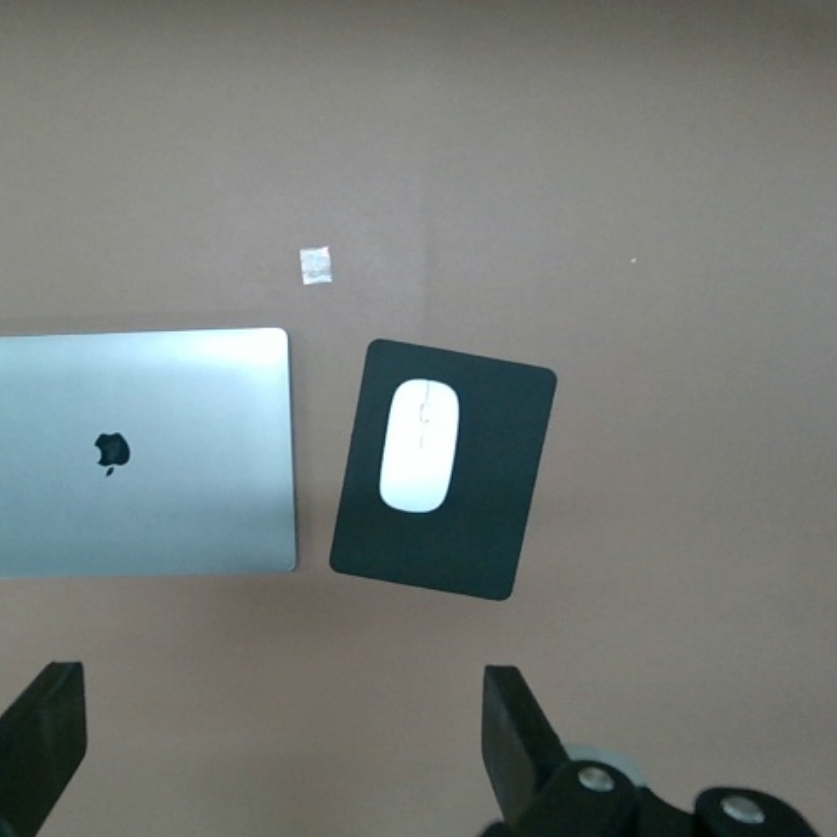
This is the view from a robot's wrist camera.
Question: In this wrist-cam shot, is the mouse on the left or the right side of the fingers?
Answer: Right

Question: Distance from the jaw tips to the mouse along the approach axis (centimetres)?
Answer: About 41.9 centimeters

